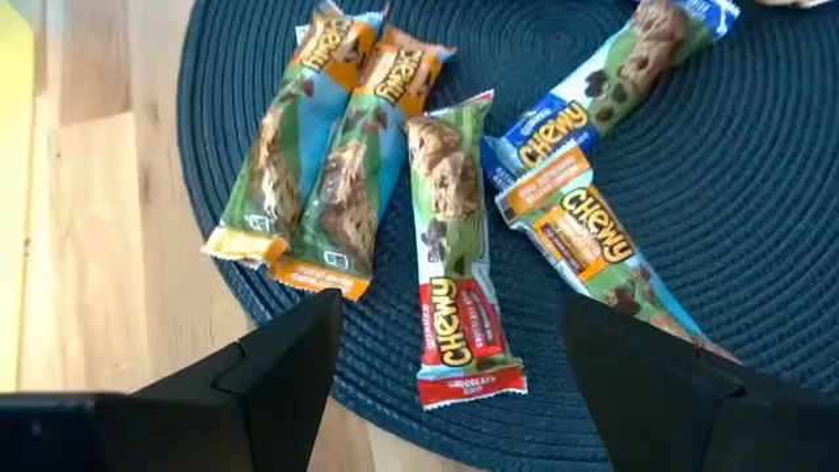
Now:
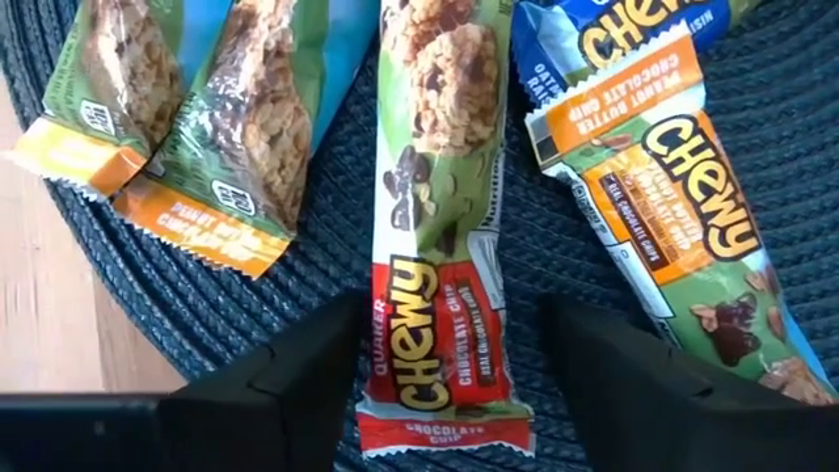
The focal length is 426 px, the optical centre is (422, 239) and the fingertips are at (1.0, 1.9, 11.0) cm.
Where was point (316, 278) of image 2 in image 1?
[382, 305]
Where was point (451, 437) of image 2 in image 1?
[476, 387]
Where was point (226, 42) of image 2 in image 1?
[326, 176]
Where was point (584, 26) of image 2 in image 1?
[519, 146]
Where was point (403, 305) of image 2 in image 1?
[439, 303]
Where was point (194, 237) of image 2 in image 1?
[315, 284]
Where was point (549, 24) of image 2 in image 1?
[501, 146]
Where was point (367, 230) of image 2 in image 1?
[410, 272]
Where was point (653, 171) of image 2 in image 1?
[568, 219]
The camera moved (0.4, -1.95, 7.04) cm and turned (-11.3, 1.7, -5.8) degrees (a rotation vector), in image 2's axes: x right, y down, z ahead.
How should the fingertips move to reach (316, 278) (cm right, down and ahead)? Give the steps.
Match in image 1: (382, 305)
Lens distortion: small
Without the rotation = (382, 305) rotated by (11.3, -1.7, 5.8) degrees = (367, 216)
Shift in y = 216 - 278 = -62 px
Pixels from centre = 216 - 239 = -23 px
Depth = (focal length * move down - pixels from centre * move ahead) / shift = (426 * (-1.95) - (-23) * 7.04) / (-62) = (-830.7 - (-161.92)) / (-62) = -668.78 / (-62) = 10.8 cm
Right of the camera = (x - centre x) * depth / focal length = (316 - 422) * 10.8 / 426 = -2.7 cm
Down from the camera = (y - centre y) * depth / focal length = (278 - 239) * 10.8 / 426 = 1.0 cm
Offset = (right, down, depth) - fingertips = (-2.7, 1.0, 10.8) - (1.0, 1.9, 11.0) = (-3.7, -0.9, -0.2) cm
Would closing now pinch that exact spot? maybe
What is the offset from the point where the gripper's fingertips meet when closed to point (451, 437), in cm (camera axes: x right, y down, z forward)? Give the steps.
Match in image 1: (476, 387)
Lens distortion: small
Without the rotation = (476, 387) rotated by (11.3, -1.7, 5.8) degrees = (451, 301)
Shift in y = 301 - 437 = -136 px
Pixels from centre = 301 - 239 = 62 px
Depth = (focal length * move down - pixels from centre * move ahead) / shift = (426 * (-1.95) - 62 * 7.04) / (-136) = (-830.7 - 436.48) / (-136) = -1267.18 / (-136) = 9.3 cm
Right of the camera = (x - centre x) * depth / focal length = (451 - 422) * 9.3 / 426 = 0.6 cm
Down from the camera = (y - centre y) * depth / focal length = (437 - 239) * 9.3 / 426 = 4.3 cm
Offset = (right, down, depth) - fingertips = (0.6, 4.3, 9.3) - (1.0, 1.9, 11.0) = (-0.4, 2.4, -1.7) cm
Would closing now pinch that exact spot? maybe
